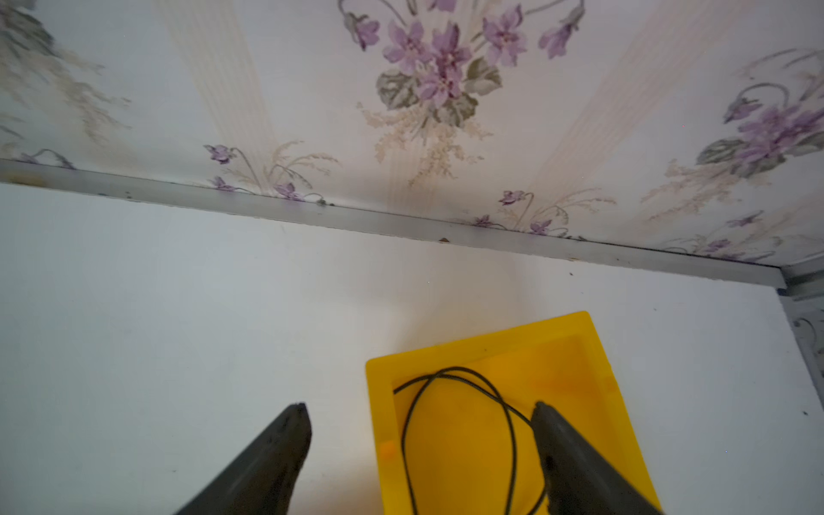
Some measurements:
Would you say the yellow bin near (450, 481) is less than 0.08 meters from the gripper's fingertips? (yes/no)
no

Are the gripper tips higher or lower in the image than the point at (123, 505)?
higher

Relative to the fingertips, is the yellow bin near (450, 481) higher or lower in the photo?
lower

